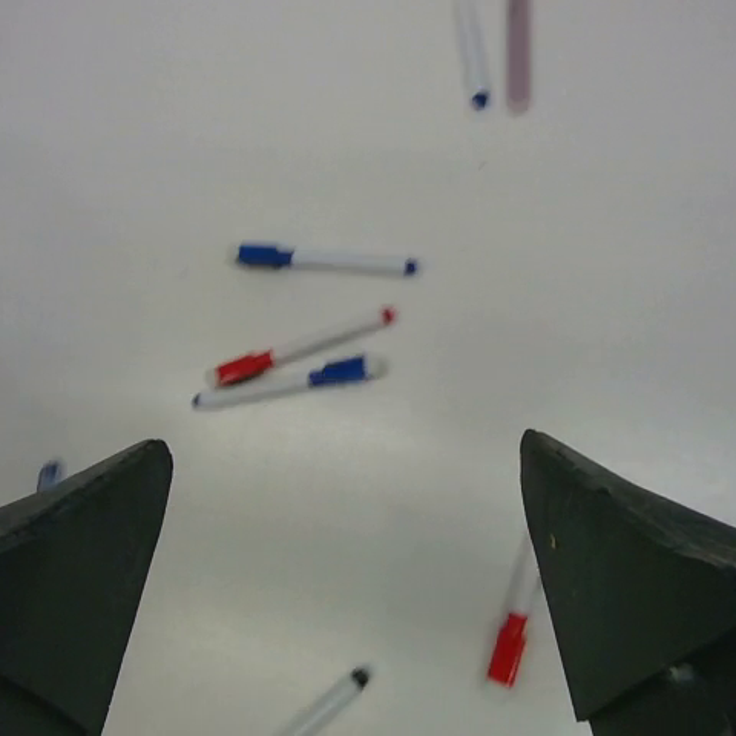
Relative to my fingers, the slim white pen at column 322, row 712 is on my left.
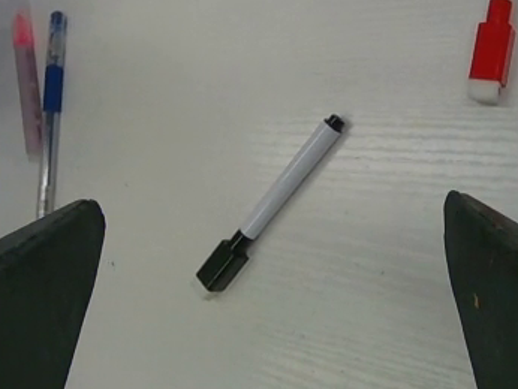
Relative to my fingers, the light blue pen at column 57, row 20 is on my left.
